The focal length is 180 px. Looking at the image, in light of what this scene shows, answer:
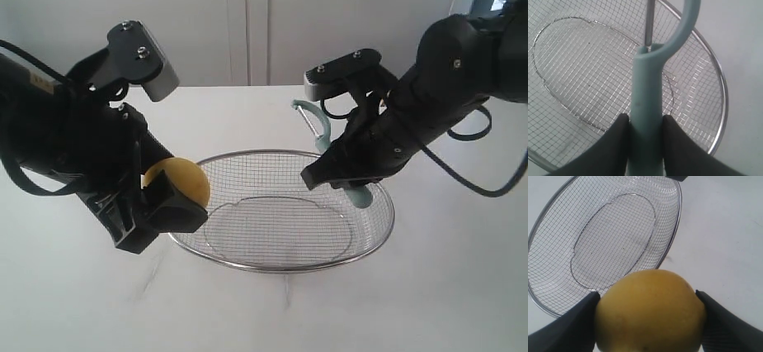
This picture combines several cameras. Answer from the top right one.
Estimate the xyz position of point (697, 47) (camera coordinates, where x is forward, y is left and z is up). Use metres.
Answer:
(0.260, -0.075, 0.047)

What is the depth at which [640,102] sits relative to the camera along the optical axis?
102 mm

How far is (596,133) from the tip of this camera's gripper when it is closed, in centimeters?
13.9

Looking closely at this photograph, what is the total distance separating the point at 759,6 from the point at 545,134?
1.166 ft

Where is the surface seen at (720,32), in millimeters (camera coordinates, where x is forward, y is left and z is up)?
(267, -110, 69)

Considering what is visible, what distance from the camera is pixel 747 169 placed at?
9.35 inches

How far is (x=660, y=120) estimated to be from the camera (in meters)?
0.10

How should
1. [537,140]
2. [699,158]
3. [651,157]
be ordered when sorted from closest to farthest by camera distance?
[699,158] < [651,157] < [537,140]

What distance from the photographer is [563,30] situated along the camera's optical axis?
26.0cm

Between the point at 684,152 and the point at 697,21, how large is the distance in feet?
0.77

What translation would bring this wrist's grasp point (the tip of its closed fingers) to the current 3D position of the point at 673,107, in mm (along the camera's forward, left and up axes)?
(125, -38, -5)

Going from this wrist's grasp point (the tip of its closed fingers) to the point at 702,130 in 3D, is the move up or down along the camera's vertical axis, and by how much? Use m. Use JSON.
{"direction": "down", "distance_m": 0.036}

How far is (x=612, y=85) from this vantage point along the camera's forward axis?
249 mm

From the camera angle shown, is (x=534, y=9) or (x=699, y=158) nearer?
(x=699, y=158)

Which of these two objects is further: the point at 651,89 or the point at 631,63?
the point at 631,63

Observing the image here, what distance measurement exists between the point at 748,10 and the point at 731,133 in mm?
183

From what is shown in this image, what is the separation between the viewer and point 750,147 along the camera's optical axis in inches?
9.53

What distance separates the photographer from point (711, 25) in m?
0.27

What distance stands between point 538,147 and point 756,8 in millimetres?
366

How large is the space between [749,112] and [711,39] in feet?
0.38

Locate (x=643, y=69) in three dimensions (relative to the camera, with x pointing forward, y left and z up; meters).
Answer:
(0.103, 0.001, 0.006)

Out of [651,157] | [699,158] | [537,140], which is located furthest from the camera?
[537,140]

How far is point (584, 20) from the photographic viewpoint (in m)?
0.26

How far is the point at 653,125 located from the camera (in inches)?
3.98

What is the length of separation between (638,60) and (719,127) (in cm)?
13.6

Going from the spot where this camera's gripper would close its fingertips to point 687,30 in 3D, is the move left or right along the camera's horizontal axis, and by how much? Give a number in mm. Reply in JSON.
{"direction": "right", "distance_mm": 25}
